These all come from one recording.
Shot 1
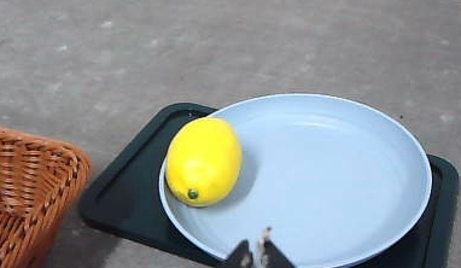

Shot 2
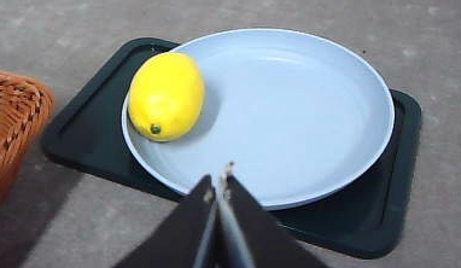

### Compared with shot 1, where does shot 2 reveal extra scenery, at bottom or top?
bottom

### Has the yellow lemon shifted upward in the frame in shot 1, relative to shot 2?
no

